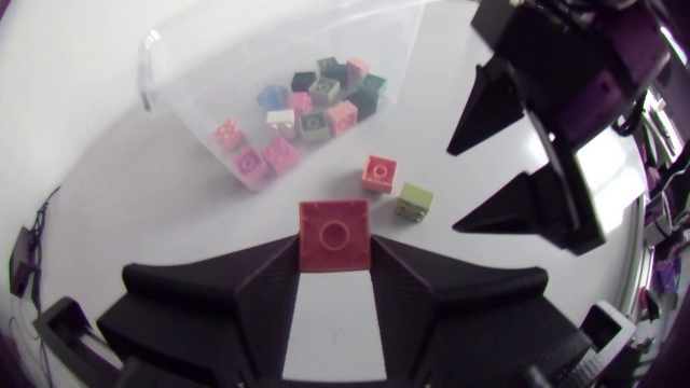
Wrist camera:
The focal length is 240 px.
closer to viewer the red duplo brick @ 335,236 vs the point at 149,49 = the red duplo brick @ 335,236
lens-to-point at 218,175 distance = 0.28 meters
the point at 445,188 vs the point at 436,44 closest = the point at 445,188
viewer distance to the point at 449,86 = 0.34 meters
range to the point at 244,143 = 0.20 meters
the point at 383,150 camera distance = 0.28 meters
